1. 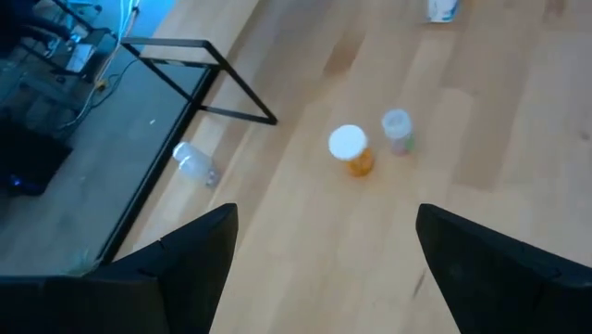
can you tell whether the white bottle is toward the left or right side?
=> left
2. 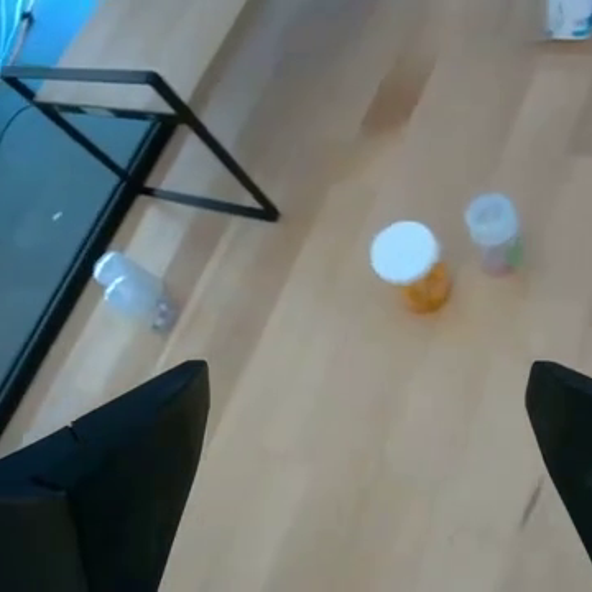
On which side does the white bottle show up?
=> left
